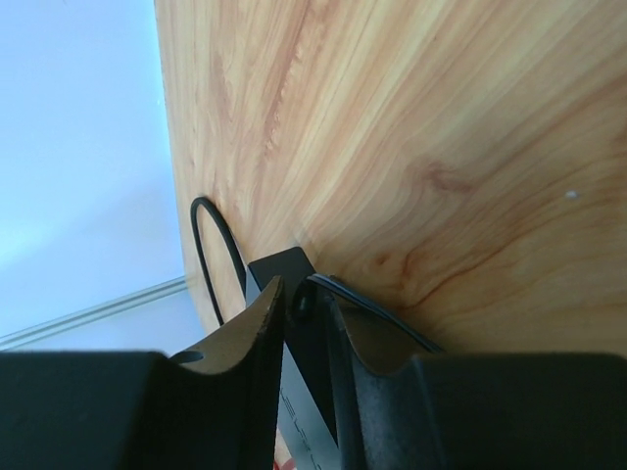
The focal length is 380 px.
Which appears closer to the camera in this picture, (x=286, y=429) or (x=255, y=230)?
(x=286, y=429)

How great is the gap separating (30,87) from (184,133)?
13.9 cm

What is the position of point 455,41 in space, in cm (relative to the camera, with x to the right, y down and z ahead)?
(2.6, -3.5, 6.8)

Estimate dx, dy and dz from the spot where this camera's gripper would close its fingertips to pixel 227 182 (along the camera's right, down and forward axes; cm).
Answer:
(-5.3, -5.4, 10.5)

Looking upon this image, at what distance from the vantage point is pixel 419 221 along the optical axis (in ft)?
0.301

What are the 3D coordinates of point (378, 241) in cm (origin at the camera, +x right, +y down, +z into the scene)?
(2.0, 0.2, 11.1)

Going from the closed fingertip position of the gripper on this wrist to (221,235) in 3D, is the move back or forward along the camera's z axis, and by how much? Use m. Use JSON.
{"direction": "forward", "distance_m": 0.155}

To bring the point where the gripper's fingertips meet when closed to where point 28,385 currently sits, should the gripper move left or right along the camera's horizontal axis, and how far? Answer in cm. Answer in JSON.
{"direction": "left", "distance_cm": 2.3}

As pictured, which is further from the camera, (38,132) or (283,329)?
(38,132)

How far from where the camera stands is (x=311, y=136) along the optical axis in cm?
12.9

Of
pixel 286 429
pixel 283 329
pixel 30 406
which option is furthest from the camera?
pixel 286 429

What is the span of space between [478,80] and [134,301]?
3.434ft

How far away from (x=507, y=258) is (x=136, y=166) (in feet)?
1.664

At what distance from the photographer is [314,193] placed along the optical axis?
139 mm

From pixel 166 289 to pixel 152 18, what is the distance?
801mm

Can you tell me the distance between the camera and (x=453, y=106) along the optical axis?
7.2 centimetres

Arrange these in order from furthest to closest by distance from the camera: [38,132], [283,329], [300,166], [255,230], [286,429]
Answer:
[38,132] > [255,230] > [286,429] > [300,166] > [283,329]

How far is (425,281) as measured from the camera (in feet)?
0.317

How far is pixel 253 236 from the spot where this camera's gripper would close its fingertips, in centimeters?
9.7

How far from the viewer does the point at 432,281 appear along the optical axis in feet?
0.309

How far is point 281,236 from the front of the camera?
0.617ft

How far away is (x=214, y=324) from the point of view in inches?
25.63

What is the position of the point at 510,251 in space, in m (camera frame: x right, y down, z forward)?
(0.038, 0.003, 0.071)

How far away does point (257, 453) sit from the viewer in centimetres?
7.6

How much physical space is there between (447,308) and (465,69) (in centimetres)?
5.4

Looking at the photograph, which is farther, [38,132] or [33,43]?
[38,132]

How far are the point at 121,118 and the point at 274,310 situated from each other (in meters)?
0.387
